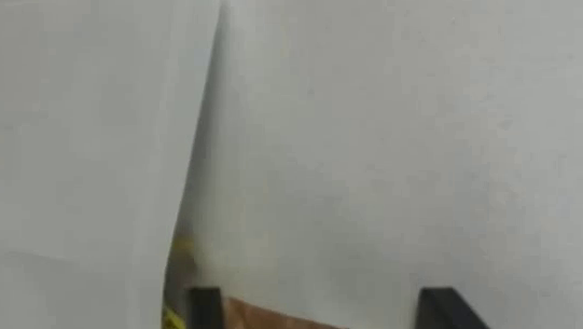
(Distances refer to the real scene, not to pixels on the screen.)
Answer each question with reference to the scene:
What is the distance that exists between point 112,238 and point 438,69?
9.1cm

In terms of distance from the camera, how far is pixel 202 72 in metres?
0.197

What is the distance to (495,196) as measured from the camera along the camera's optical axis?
174 millimetres

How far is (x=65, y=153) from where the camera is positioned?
0.700 feet

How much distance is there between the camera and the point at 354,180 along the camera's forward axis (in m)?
0.186

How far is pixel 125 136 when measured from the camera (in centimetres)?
20.5

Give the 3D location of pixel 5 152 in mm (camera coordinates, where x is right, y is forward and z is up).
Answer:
(-83, 224, 4)

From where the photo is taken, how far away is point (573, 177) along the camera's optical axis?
0.169 meters

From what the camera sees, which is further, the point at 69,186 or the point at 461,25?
the point at 69,186

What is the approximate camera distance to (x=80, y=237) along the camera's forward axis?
8.25 inches

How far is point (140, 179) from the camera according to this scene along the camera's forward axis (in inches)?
7.93

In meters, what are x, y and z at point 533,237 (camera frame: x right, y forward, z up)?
(0.049, 0.171, -0.015)

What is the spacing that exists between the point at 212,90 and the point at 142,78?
0.063ft

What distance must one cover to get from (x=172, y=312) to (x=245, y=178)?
40 millimetres

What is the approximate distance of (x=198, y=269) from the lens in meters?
0.201

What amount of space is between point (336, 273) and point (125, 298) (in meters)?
0.057

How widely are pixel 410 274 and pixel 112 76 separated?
3.63 inches

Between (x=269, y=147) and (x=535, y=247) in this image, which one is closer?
(x=535, y=247)

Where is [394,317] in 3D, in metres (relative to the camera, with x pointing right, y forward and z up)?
(0.023, 0.181, -0.035)

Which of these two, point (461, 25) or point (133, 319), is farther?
point (133, 319)

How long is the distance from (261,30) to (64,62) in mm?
59
